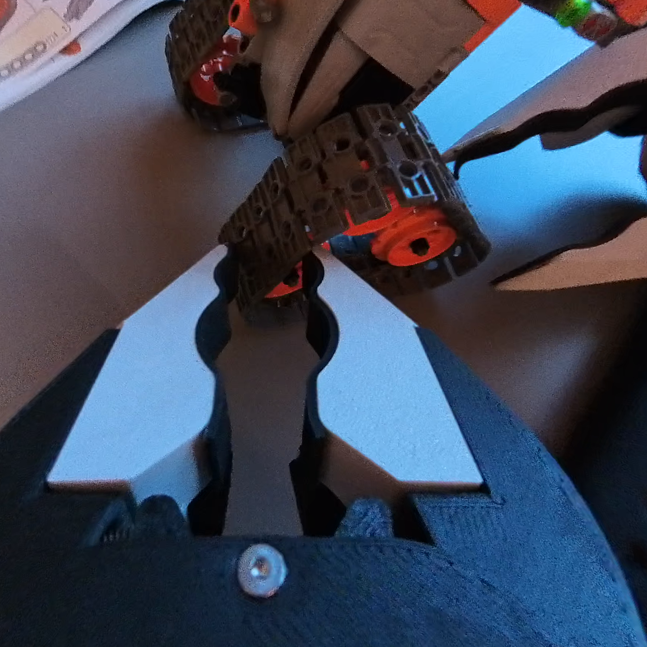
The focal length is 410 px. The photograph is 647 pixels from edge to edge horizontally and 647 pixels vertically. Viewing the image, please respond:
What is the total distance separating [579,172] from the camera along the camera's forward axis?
245mm

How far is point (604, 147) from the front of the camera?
255 millimetres

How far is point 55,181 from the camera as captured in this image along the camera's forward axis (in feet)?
0.606

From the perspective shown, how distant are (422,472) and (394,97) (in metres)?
0.116

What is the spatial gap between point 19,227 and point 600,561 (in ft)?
0.743

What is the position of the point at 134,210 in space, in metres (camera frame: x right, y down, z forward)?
(-0.095, -0.056, 0.188)

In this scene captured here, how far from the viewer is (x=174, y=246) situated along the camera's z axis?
187 mm

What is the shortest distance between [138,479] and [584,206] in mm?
259

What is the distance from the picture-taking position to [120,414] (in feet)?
0.238

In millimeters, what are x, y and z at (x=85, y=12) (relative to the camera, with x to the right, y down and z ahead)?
(-137, -178, 203)

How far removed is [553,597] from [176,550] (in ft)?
0.155

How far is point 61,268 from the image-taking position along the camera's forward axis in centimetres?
17.3

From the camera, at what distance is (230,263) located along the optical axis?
119 millimetres

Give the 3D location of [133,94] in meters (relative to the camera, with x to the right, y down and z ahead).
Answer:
(-0.109, -0.130, 0.209)

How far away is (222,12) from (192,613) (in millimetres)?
189

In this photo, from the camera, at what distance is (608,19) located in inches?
4.90

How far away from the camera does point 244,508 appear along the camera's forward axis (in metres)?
0.161
